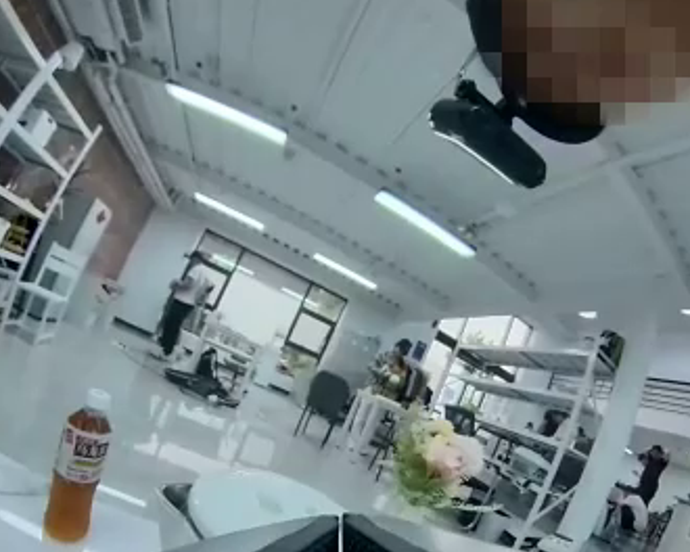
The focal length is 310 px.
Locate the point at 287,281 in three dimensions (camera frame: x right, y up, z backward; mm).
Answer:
(-944, -72, -5205)

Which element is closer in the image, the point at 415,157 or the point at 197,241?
the point at 415,157

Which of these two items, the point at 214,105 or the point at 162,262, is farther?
the point at 162,262

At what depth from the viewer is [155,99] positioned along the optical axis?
3426mm

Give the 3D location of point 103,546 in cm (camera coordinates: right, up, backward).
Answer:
(-33.9, -34.6, -26.1)

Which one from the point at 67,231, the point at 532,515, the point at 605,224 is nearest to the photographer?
the point at 532,515

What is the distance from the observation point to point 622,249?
254.7cm

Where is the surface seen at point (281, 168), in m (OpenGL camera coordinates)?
(-0.798, 1.391, -4.058)

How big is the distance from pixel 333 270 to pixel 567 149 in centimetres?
381.3

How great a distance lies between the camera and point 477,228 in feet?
11.46

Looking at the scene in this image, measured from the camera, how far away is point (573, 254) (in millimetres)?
3014

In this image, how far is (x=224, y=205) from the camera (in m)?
5.00

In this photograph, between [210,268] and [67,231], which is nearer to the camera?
[67,231]

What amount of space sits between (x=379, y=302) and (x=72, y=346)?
4.31 m

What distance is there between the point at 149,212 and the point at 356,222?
3.99 meters

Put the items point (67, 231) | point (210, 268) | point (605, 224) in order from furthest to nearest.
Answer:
point (210, 268), point (67, 231), point (605, 224)

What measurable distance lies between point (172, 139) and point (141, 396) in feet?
11.93

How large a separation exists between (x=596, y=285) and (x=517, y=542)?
2966mm

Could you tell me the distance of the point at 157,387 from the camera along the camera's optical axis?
2.62 meters

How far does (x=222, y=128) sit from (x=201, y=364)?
294.0 centimetres

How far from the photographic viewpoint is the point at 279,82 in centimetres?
274.1

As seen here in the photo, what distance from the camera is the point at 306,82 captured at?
2.65 m

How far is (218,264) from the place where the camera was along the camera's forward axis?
5.14m
